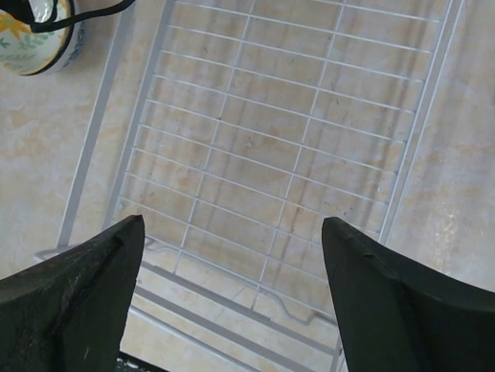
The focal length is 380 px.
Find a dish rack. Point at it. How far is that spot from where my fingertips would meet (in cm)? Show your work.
Where the fingertips would meet: at (232, 219), depth ≈ 14.9 cm
Dish rack: at (285, 95), depth ≈ 39.1 cm
Ahead = object depth - fingertip depth = 39.1 - 14.9 = 24.2 cm
Right of the fingertips ≈ 4.9 cm
Down from the fingertips ≈ -9.6 cm
Distance = sqrt(ahead^2 + right^2 + down^2) = sqrt(24.2^2 + 4.9^2 + (-9.6)^2) = 26.5 cm
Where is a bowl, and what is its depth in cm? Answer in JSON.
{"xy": [28, 54], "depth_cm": 45.9}
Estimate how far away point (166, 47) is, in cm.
43.8
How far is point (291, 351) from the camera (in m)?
0.376
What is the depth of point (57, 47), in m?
0.417
